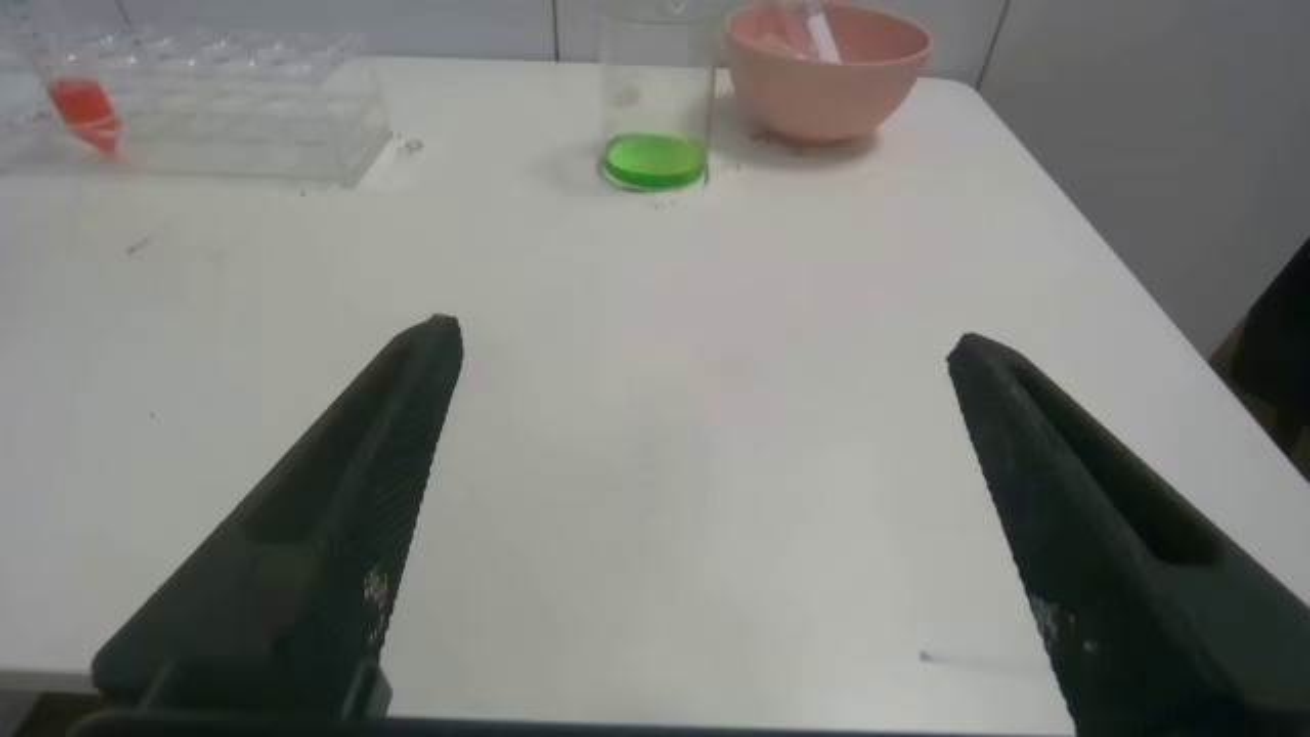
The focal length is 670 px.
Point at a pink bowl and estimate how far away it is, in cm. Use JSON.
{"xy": [815, 101], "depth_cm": 45.1}
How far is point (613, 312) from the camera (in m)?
0.351
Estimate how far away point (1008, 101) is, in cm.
63.3
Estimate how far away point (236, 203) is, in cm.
42.7
